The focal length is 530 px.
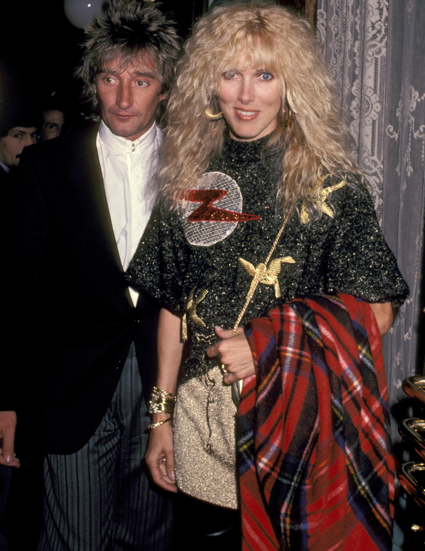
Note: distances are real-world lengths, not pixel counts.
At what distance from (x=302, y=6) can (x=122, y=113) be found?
0.74 m

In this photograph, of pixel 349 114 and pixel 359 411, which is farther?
pixel 349 114

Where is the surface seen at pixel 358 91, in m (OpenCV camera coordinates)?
(0.56, -0.71, 2.00)

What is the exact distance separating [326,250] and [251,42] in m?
0.54

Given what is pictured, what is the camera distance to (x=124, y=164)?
1.75 metres

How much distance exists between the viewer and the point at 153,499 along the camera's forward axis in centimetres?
173

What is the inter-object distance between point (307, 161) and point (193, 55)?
45cm

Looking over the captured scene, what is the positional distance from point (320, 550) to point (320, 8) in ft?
6.18

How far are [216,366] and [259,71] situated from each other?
2.43ft

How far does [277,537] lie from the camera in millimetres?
1214

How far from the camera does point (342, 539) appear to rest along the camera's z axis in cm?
116

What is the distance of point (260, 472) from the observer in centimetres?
117

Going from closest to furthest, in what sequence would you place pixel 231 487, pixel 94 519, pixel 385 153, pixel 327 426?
pixel 327 426
pixel 231 487
pixel 94 519
pixel 385 153

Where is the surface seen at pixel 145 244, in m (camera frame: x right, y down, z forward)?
(-0.19, -0.09, 1.47)

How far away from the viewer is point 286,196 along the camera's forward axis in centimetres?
129

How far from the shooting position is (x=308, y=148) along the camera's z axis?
52.1 inches

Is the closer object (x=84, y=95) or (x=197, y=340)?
(x=197, y=340)

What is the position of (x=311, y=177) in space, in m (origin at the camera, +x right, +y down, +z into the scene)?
(0.24, -0.24, 1.29)

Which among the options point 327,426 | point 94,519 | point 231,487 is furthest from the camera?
point 94,519

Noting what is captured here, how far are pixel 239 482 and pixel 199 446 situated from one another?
14 cm

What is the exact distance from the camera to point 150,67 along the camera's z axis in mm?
1722

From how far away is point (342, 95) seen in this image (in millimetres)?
2028

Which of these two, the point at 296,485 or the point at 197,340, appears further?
the point at 197,340
